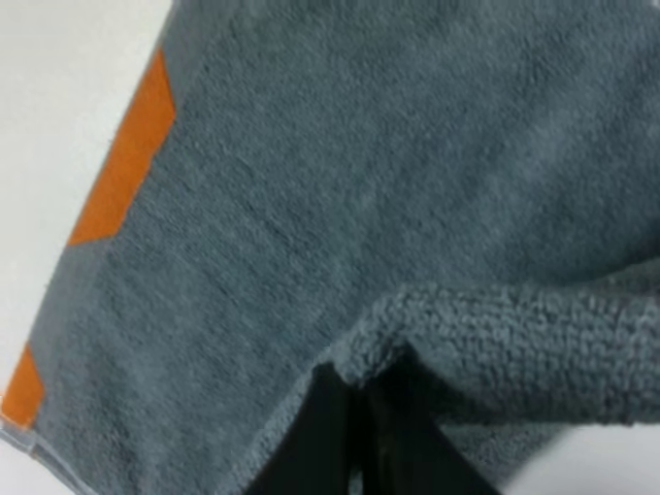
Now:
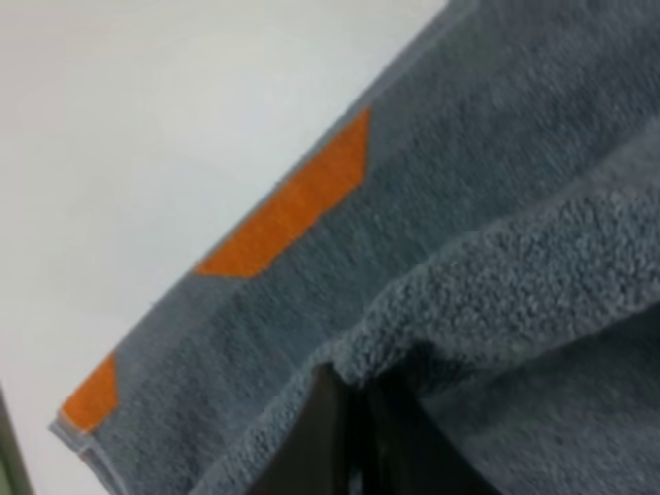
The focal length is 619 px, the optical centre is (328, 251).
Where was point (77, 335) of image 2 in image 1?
out of view
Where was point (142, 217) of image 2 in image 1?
out of view
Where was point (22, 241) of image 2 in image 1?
out of view
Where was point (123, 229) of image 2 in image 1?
out of view
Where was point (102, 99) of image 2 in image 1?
out of view
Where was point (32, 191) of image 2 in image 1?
out of view
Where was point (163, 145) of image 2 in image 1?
out of view
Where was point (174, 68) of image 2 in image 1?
out of view
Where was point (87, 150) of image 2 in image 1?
out of view
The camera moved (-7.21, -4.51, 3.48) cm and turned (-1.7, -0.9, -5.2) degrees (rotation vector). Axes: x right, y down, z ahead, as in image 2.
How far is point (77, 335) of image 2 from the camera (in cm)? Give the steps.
Match in image 1: out of view, so can't triangulate
Estimated depth: about 27.5 cm
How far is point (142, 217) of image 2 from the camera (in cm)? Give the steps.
Match in image 1: out of view, so can't triangulate
Estimated depth: about 24.8 cm
